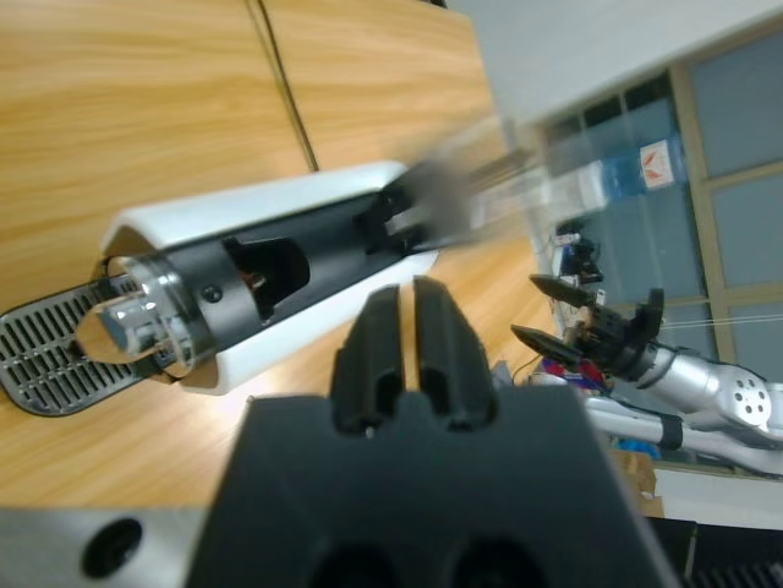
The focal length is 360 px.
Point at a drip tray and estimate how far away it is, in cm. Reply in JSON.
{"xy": [50, 380], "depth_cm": 25.4}
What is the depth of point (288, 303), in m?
0.192
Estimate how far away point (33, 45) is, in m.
0.269
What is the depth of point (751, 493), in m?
2.125
